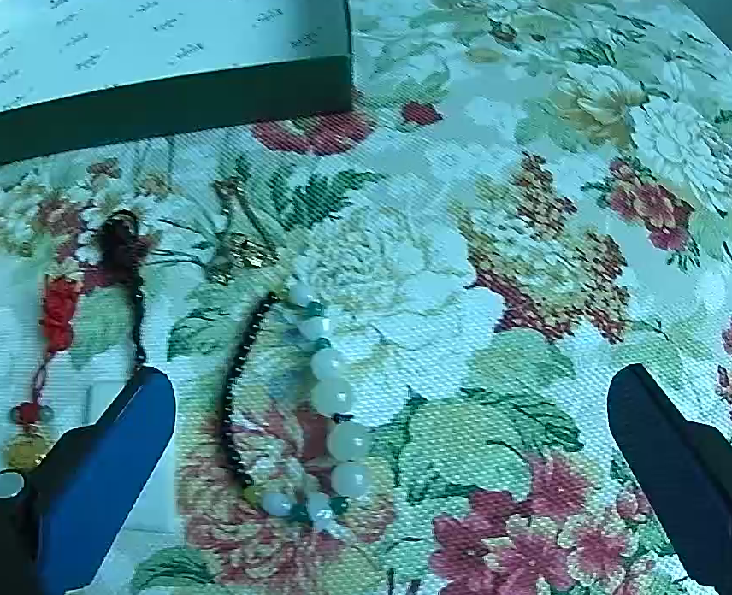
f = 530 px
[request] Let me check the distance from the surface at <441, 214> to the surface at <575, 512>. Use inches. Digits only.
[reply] 5.2
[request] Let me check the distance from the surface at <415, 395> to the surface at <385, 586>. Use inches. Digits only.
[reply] 2.7
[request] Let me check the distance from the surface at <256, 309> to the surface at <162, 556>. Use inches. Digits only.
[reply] 3.9
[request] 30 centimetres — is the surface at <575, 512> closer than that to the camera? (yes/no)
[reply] yes
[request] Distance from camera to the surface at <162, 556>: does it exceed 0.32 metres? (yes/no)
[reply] no
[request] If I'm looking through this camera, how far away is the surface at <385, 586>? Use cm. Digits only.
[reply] 14.8
